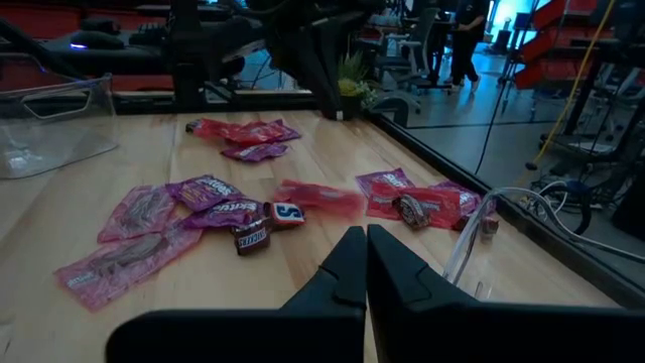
left/right distance from the fingertips to the translucent red packet @ column 142, row 212
Left 210 millimetres
Estimate the straight-line distance from the gripper tips to the purple packet @ column 256, row 152.
411 millimetres
Estimate the distance from the camera to the translucent red packet @ column 142, row 212.
355 millimetres
How far do the fingertips need to slide left or right to match up with the pale pink packet @ column 395, row 177?
Right 87 millimetres
How far is the red candy packet @ column 339, row 202 from where the fingertips are?
294 millimetres
